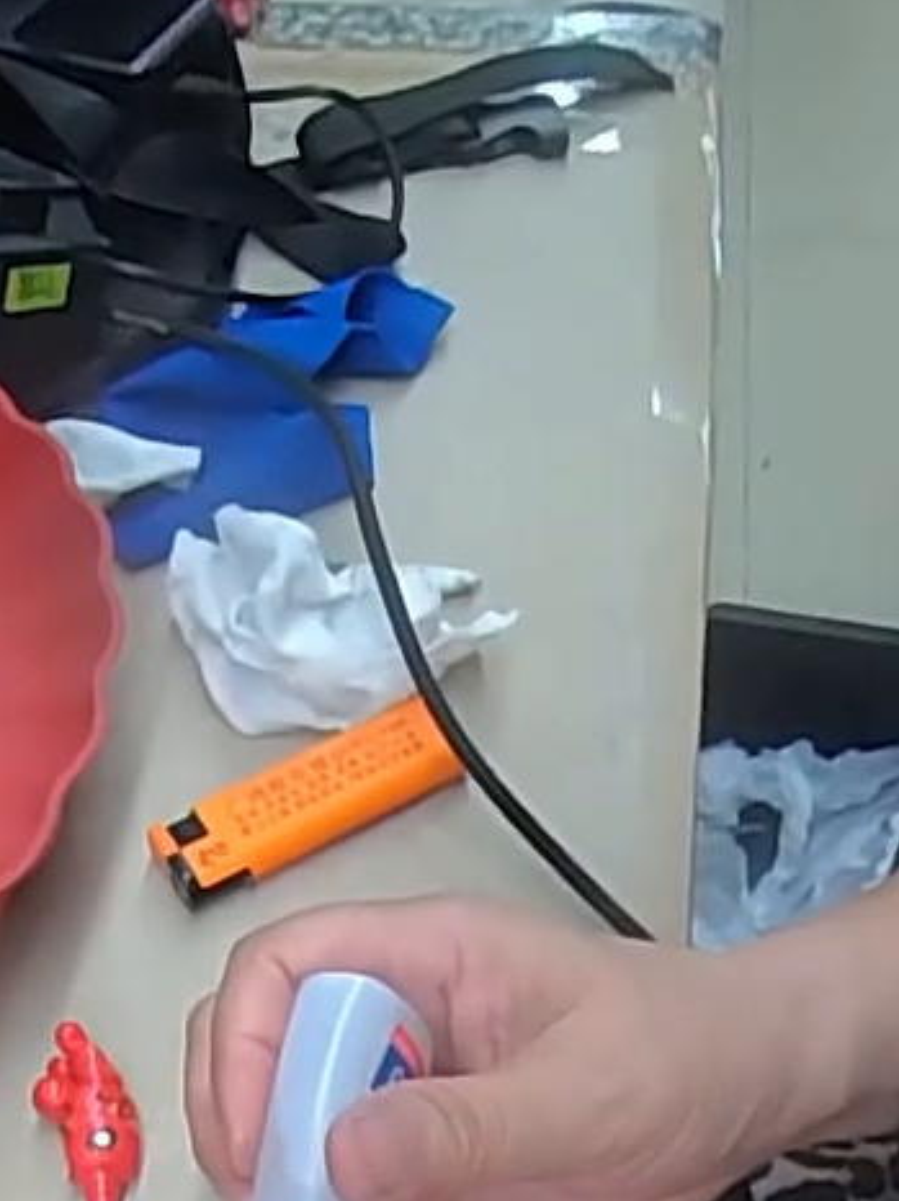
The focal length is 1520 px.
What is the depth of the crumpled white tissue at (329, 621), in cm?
40.2
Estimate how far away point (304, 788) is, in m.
0.371
